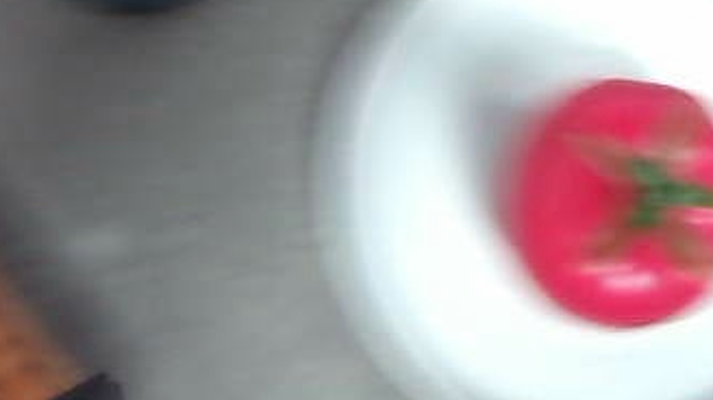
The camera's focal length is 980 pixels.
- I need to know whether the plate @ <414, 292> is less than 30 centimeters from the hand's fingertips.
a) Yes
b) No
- a)
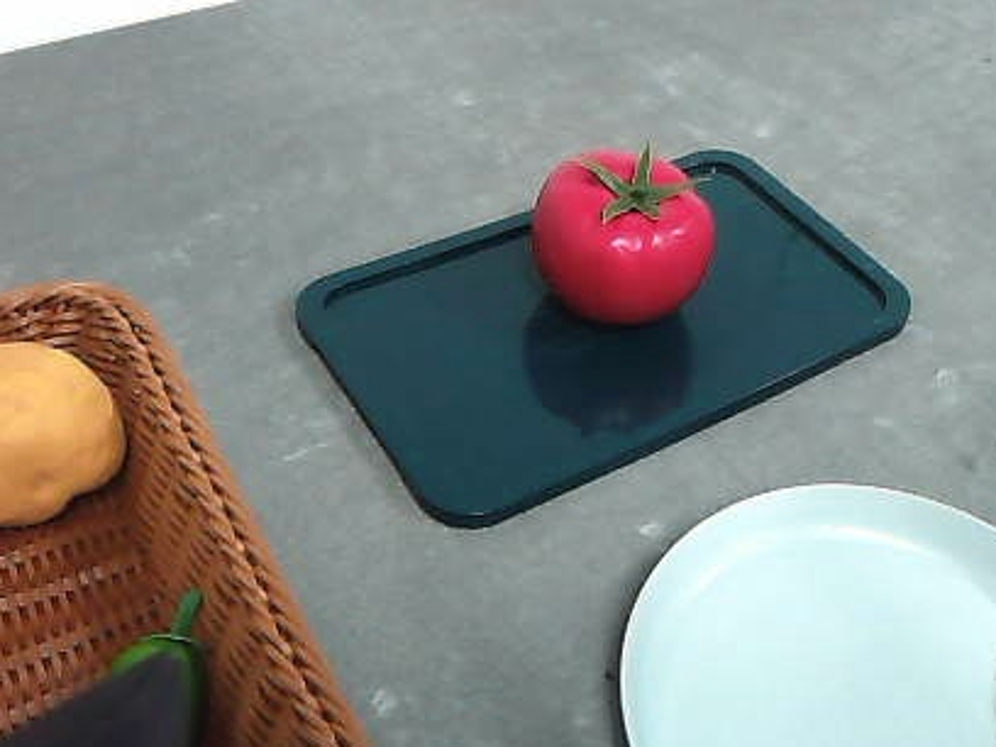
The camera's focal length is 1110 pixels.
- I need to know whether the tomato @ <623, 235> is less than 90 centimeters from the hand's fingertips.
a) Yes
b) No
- a)
